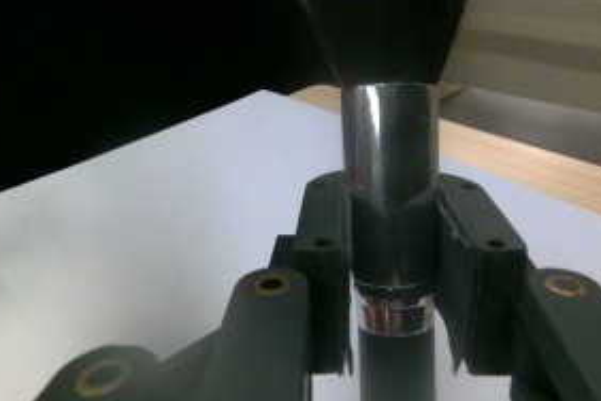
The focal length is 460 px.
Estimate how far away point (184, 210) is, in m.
0.419
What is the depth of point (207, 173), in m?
0.473
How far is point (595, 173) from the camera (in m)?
0.433
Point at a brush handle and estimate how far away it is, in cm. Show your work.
Location: (395, 357)
Edge pixels: (362, 384), (434, 383)
Apparent size = √((434 - 362)² + (384 - 383)²) = 72 px
Real size ≈ 1.3 cm
Distance = focal length × real size / apparent size = 460 × 1.3 / 72 = 8.3 cm
